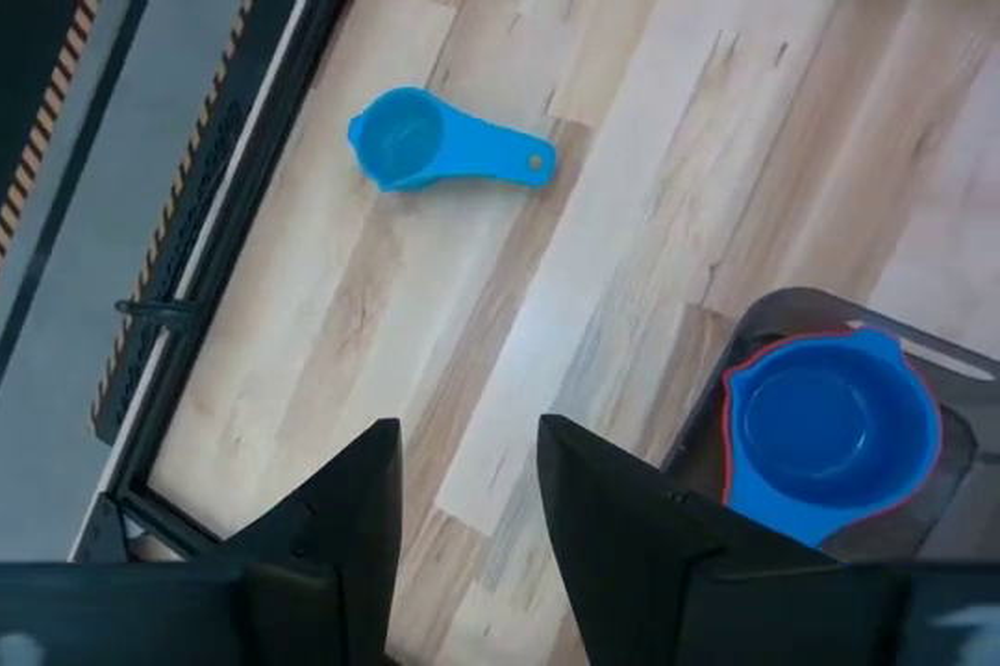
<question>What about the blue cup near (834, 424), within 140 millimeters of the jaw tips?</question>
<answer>No</answer>
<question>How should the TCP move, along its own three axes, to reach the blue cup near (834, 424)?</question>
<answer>210 millimeters to the right, 93 millimeters down and 182 millimeters forward</answer>
